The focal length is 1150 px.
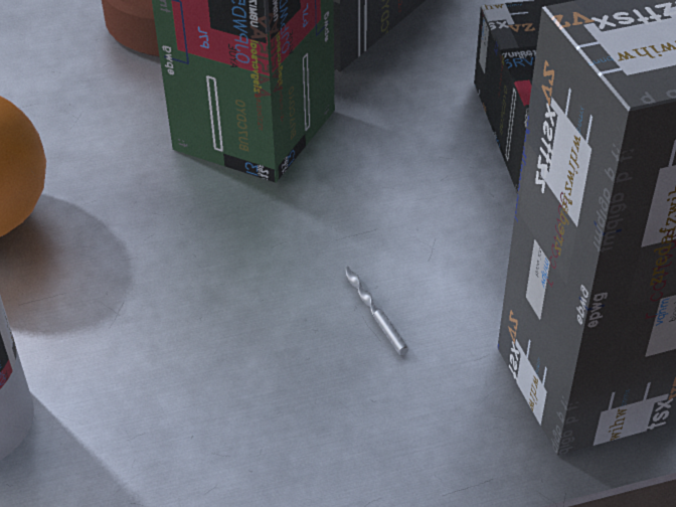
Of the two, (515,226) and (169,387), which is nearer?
(515,226)

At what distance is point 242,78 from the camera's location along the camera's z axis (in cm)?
60.8

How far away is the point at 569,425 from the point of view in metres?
0.500

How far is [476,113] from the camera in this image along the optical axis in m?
0.695

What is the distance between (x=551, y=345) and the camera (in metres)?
0.491

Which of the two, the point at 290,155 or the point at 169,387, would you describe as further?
the point at 290,155

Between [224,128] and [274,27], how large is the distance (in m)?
0.077

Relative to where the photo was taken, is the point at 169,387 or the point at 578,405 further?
the point at 169,387

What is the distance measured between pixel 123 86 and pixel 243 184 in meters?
0.126

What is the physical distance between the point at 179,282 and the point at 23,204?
0.090m

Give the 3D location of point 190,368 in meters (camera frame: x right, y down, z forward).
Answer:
(-0.071, 0.055, 0.553)

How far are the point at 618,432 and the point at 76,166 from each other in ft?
1.112

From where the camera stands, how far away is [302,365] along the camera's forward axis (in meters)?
0.553

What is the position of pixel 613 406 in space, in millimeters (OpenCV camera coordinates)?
(119, 67, 501)

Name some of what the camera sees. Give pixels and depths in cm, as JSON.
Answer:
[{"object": "box", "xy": [632, 210], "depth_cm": 41.5}]

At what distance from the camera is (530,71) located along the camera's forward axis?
24.69 inches

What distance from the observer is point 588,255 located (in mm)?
435

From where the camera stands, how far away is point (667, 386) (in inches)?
19.81
